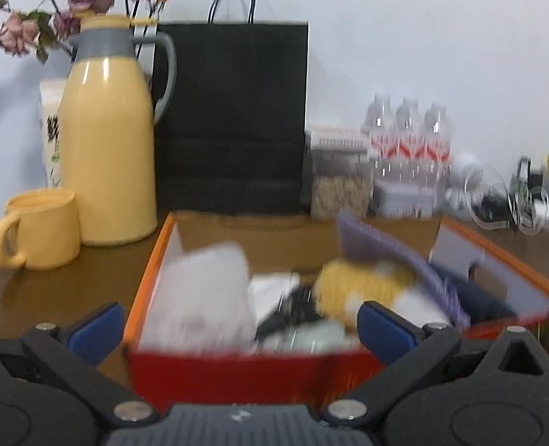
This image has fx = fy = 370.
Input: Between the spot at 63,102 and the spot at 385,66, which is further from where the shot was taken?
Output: spot at 385,66
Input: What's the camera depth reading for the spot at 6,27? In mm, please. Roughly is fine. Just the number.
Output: 367
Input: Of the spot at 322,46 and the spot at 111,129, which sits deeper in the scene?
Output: spot at 322,46
